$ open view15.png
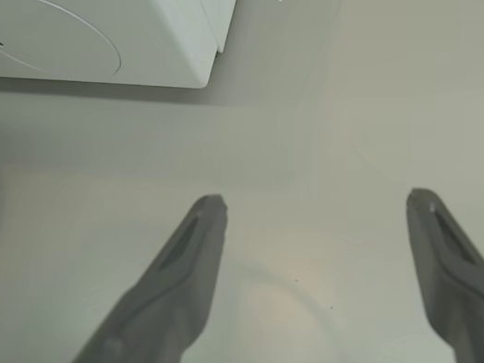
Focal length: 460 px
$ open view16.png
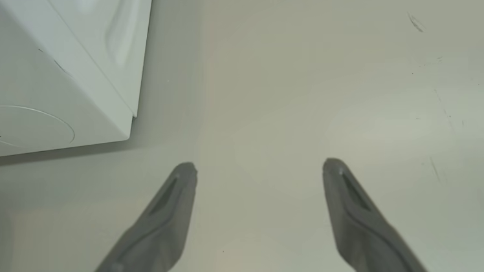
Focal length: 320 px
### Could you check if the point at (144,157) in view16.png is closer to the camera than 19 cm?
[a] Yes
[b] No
b

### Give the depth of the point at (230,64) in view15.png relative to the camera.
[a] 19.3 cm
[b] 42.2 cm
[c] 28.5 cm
b

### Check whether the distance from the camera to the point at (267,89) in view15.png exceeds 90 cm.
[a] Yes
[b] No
b

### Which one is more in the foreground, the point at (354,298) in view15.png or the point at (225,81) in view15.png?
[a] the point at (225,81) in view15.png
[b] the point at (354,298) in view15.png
b

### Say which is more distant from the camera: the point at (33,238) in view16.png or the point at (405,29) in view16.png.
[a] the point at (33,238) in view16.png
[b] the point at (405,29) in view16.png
b

